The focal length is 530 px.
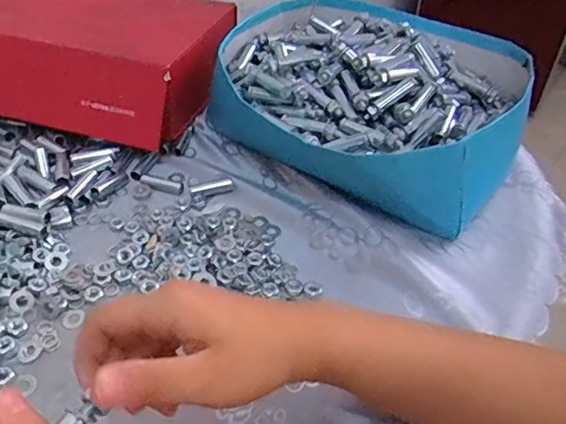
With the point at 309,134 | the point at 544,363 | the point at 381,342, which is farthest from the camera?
the point at 309,134

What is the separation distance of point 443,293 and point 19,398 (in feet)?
0.991

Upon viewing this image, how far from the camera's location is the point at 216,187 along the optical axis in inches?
19.27

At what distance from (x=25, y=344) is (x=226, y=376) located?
0.191 metres

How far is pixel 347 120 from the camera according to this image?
46.8cm

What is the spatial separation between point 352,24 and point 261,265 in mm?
305

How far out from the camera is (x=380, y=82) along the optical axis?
1.592ft

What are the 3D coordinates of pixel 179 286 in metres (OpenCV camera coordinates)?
(-0.052, 0.038, 0.269)

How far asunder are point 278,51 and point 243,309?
0.314 m

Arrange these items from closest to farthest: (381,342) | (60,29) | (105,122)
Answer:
(381,342) < (105,122) < (60,29)

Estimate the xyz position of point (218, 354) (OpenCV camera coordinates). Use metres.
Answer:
(-0.030, 0.066, 0.249)

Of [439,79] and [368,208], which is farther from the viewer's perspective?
[439,79]

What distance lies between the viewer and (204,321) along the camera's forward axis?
9.98 inches

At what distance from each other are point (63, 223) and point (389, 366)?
0.973 ft

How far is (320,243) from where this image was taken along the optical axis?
45.1 cm

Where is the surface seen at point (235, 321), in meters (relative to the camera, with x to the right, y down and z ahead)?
(-0.023, 0.053, 0.261)

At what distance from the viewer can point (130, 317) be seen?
0.835 feet

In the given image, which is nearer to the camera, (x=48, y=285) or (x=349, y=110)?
(x=48, y=285)

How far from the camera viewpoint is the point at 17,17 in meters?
0.570

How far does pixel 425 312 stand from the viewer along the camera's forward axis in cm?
40.6

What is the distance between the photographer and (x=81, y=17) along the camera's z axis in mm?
583

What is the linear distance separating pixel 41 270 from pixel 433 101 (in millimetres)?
376
